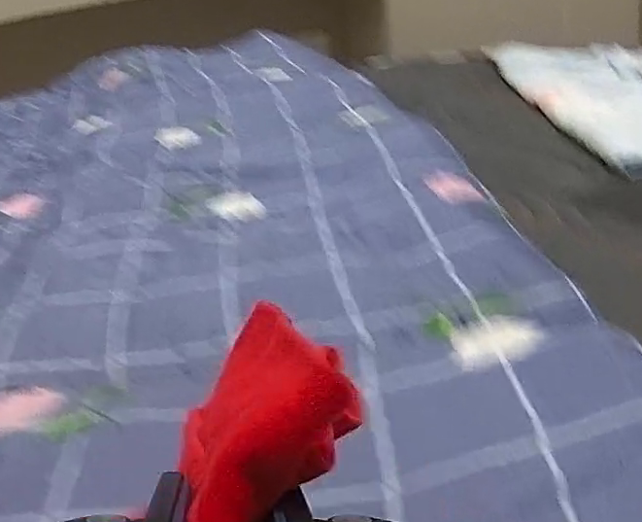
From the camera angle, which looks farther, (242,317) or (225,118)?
(225,118)

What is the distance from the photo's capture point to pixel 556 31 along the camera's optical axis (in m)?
1.77

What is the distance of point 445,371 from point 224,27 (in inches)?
62.55

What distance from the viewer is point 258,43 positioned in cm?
116.7

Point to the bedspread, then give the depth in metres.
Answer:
(26, 328), 0.413 metres

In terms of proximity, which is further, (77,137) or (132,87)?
(132,87)

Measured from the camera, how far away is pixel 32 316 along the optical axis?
42.6cm

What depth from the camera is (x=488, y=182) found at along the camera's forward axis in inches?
27.23

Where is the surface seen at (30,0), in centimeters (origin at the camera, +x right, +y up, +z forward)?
(-65.3, 61.7, 151.4)

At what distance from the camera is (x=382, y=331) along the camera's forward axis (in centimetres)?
38.6

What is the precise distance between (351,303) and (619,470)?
191 millimetres

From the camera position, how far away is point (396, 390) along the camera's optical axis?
1.112ft

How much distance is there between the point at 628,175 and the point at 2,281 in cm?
58.7

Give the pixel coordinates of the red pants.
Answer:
(269, 415)

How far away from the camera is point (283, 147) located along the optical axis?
690 millimetres

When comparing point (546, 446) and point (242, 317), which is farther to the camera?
point (242, 317)

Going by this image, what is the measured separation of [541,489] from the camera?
269mm

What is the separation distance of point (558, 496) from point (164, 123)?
0.68 metres

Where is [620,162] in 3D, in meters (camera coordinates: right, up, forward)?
(0.309, 0.103, 0.699)
